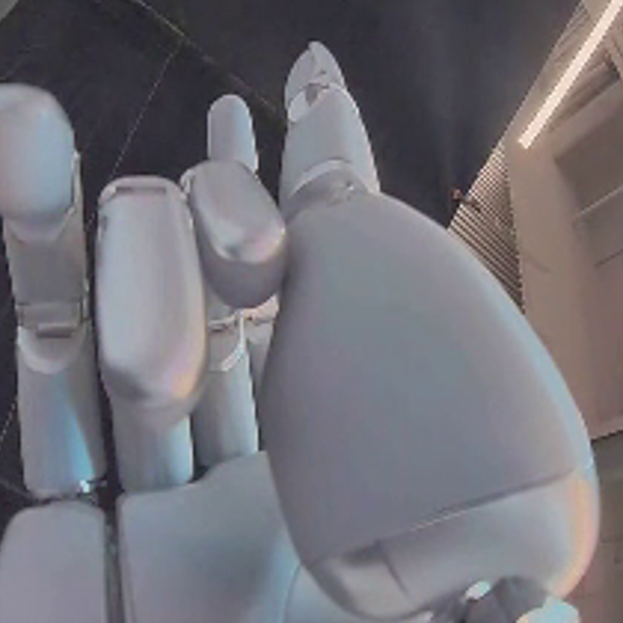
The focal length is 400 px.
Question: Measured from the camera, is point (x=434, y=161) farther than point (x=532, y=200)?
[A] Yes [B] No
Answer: B

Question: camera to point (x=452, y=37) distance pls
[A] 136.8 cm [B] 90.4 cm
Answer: B

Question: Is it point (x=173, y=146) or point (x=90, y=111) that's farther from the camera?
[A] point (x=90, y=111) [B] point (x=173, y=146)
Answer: B

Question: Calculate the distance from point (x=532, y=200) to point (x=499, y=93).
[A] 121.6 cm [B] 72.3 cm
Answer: A

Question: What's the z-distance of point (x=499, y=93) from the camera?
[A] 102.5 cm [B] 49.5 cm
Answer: A

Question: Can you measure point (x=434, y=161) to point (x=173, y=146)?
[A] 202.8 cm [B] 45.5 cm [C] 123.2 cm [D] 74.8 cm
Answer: D

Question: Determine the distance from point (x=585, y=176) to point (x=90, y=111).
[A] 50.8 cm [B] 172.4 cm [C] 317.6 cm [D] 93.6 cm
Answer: C

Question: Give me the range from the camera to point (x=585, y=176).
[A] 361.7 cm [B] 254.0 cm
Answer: B

